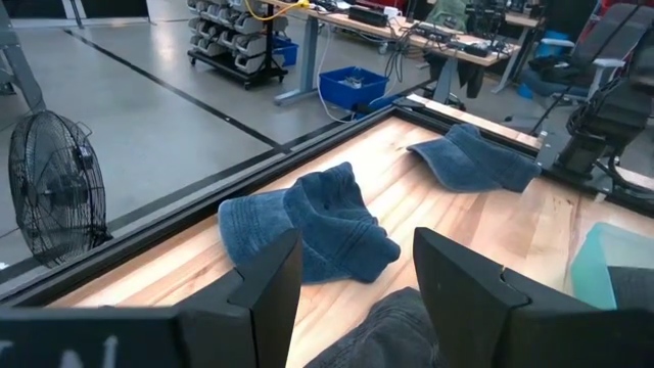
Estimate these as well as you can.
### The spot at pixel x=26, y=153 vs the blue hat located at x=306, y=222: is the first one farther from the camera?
yep

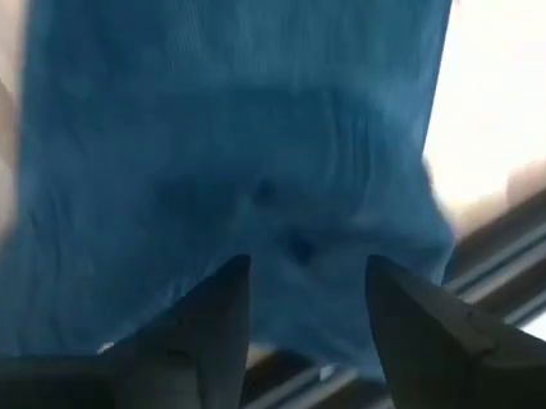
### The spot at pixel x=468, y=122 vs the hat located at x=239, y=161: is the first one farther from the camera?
yep

